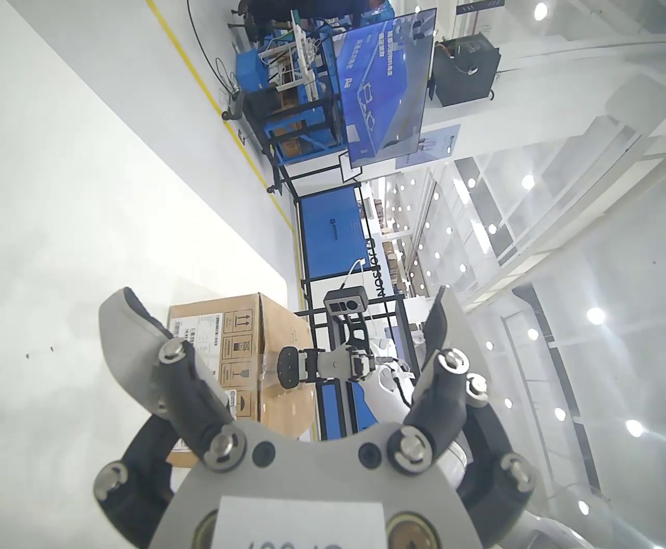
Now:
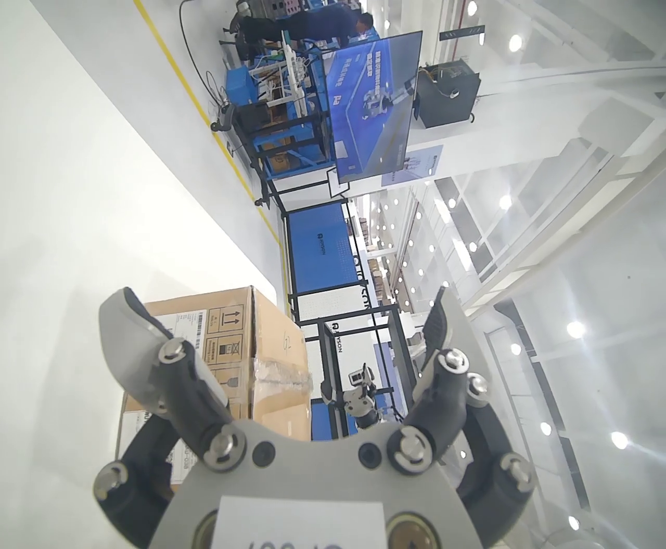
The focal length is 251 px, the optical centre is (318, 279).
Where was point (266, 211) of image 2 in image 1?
[278, 197]
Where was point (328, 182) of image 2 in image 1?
[340, 166]
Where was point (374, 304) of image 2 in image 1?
[388, 289]
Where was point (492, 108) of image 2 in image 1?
[513, 84]
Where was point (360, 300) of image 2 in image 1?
[373, 285]
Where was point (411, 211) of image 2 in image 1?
[429, 191]
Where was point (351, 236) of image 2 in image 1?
[364, 219]
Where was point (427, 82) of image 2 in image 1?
[444, 58]
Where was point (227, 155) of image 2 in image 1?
[239, 143]
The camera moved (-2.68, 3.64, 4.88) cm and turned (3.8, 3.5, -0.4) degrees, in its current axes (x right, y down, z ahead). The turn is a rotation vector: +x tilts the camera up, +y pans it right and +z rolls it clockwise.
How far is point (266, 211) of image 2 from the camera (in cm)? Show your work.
In image 1: (278, 197)
Lens distortion: small
Without the rotation = (278, 197) rotated by (-3.8, -3.5, 0.4) degrees = (264, 214)
Disparity in y = 214 - 211 = 3 px, too small to triangulate
Depth ~ 336.4 cm
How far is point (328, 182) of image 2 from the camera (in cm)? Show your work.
In image 1: (340, 166)
Lens distortion: small
Without the rotation = (340, 166) rotated by (-3.8, -3.5, 0.4) degrees = (325, 186)
Disparity in y = 186 - 182 = 4 px, too small to triangulate
Depth ~ 334.6 cm
